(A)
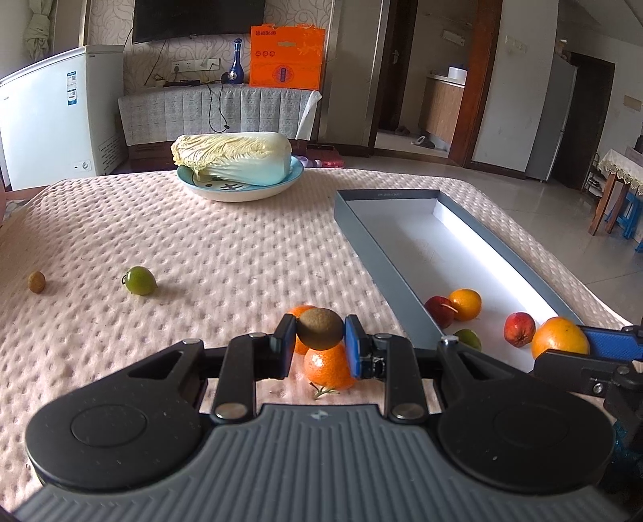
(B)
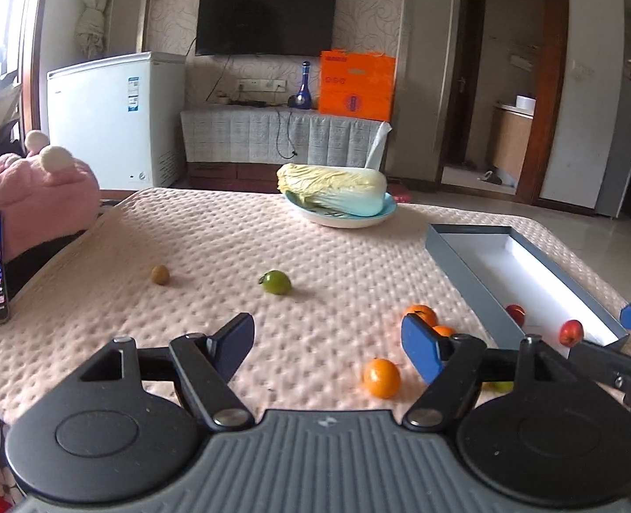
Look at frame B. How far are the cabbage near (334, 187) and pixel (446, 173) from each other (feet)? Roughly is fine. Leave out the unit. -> 9
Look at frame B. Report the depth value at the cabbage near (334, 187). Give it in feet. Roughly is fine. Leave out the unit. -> 2
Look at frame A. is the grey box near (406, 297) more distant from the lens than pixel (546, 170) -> no
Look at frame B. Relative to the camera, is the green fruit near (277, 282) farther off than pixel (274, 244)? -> no
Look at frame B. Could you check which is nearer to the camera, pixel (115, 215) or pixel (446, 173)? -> pixel (115, 215)
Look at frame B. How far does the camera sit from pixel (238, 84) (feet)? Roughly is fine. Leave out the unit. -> 6
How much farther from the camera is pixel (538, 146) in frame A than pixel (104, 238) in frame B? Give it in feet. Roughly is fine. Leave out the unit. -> 6
